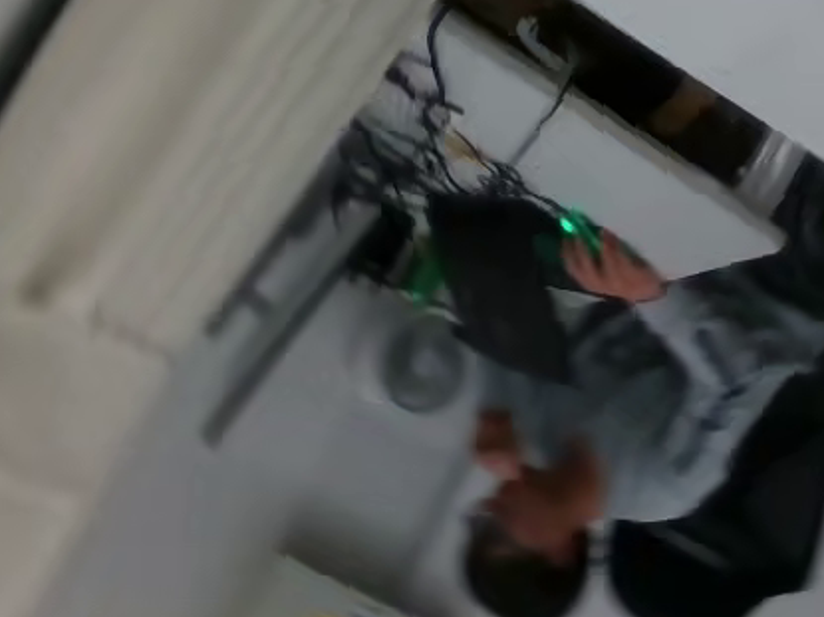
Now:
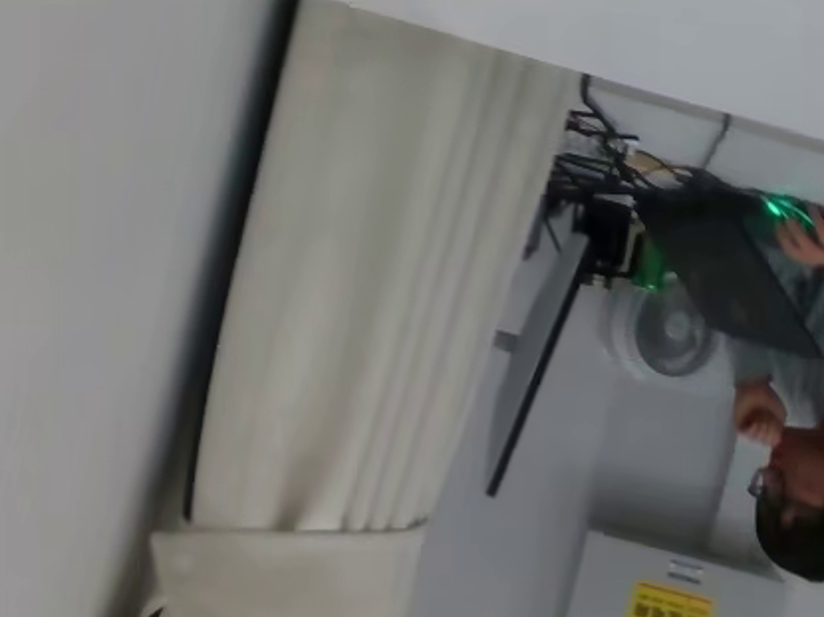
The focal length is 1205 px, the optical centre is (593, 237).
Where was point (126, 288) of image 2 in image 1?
out of view
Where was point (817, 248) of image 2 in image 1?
[597, 275]
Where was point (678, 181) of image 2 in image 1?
[478, 181]
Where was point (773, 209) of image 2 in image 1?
[565, 225]
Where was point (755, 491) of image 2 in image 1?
[476, 519]
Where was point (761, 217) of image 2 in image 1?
[552, 234]
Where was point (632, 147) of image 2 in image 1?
[451, 123]
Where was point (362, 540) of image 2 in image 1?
[109, 340]
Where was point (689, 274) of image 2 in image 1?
[465, 286]
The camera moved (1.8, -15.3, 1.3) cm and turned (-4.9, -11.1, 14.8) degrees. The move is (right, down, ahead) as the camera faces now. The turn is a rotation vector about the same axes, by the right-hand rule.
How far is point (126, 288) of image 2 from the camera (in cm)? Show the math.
In image 1: out of view, so can't triangulate
Estimated depth ≈ 70.7 cm
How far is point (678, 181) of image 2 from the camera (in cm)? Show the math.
In image 1: (478, 181)
Lens distortion: small
Without the rotation = (478, 181) rotated by (4.9, 11.1, -14.8) degrees = (686, 79)
Shift in y = 79 - 181 = -102 px
Pixels from centre = 79 - 237 = -158 px
Depth = (focal length * move down - pixels from centre * move ahead) / shift = (1205 * (-15.3) - (-158) * 1.3) / (-102) = (-18436.5 - (-205.4)) / (-102) = -18231.1 / (-102) = 178.7 cm
